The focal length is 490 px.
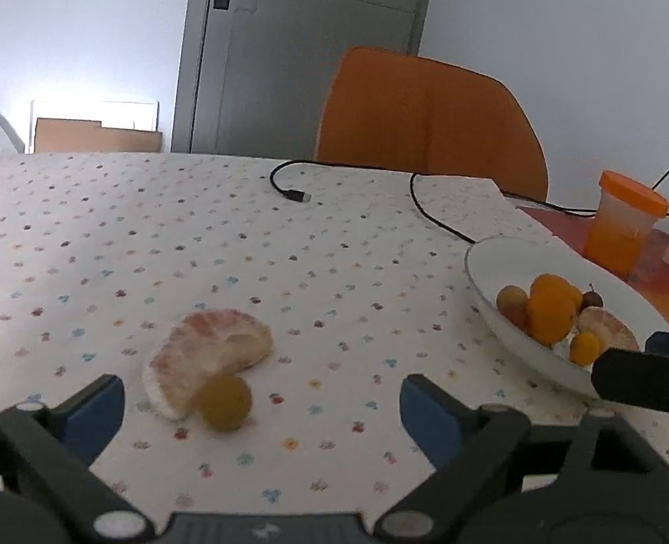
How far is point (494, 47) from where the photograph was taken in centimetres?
138.5

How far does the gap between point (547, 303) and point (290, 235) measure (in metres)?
0.22

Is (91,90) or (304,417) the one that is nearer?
(304,417)

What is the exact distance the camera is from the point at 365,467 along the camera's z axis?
0.23 meters

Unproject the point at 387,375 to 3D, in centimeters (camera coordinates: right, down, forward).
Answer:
(3.3, 6.2, 28.9)

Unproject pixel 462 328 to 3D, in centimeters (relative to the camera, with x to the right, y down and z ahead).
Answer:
(9.5, 4.2, 35.5)

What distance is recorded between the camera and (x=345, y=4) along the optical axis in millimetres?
1606

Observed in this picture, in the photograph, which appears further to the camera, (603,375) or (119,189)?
(119,189)

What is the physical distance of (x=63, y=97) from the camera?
4.728ft

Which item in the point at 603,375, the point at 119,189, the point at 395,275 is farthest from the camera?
the point at 119,189

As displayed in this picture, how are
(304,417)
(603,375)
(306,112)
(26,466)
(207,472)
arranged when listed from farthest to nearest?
(306,112) → (304,417) → (207,472) → (603,375) → (26,466)

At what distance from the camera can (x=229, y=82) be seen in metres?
1.61

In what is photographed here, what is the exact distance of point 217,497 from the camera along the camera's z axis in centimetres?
19.2

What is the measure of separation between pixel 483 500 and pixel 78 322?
258mm

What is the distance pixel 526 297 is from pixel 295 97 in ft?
5.06

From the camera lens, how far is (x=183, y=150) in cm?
168.2

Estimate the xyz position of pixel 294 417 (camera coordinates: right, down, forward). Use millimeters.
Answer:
(-19, 74, 245)

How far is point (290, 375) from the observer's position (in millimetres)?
271

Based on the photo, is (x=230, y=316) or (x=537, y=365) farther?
(x=537, y=365)

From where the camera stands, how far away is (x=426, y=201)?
0.57 m

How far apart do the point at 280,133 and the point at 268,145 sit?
0.07m

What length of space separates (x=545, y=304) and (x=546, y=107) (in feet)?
3.56

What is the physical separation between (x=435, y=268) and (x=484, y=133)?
0.57 m
